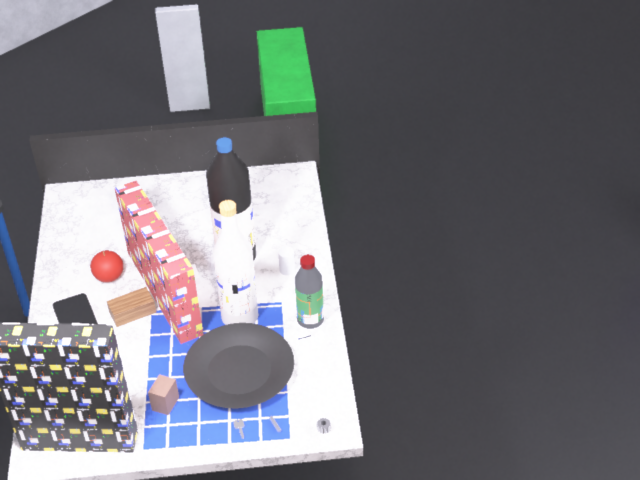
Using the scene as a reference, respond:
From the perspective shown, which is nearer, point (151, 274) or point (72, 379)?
point (72, 379)

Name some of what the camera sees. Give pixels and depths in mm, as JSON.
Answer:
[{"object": "block", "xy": [163, 394], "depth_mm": 1957}]

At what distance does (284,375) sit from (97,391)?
0.385 metres

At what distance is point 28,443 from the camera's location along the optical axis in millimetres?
1922

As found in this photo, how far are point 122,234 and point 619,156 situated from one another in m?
2.189

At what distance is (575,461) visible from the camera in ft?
9.573

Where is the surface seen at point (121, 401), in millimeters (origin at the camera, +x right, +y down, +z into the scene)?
(-344, 280, 1830)

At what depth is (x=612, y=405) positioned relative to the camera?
3055 millimetres

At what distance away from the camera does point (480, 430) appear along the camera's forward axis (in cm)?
300.2

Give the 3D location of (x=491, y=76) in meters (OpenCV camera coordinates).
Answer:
(0.696, -0.663, 4.282)

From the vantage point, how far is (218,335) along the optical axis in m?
2.115

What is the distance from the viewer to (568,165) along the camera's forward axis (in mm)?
3856

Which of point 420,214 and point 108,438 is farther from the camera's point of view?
point 420,214

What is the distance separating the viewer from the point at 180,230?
2368 millimetres

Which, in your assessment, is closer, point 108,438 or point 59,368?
point 59,368

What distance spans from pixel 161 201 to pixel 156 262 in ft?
1.362

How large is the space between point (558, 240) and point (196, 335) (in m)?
1.796

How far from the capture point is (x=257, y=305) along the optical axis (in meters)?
2.160
